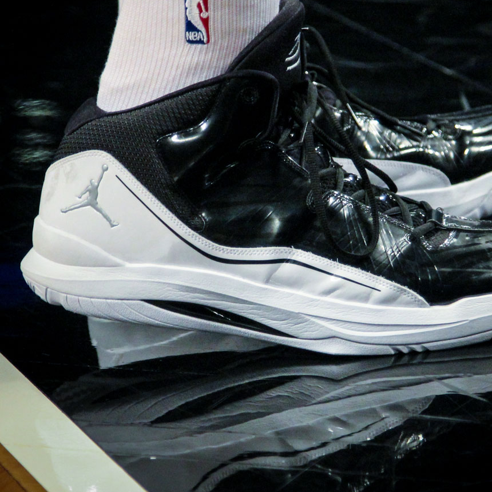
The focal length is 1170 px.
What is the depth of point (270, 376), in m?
0.70
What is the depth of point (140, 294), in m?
0.71
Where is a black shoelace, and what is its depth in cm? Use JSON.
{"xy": [337, 174], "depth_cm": 73.9}
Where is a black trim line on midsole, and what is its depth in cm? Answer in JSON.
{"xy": [241, 261], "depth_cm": 71.3}
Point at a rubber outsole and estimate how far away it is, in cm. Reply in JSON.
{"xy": [299, 342], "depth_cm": 72.2}
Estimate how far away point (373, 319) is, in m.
0.72
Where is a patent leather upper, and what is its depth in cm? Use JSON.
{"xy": [282, 187], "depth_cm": 71.6}
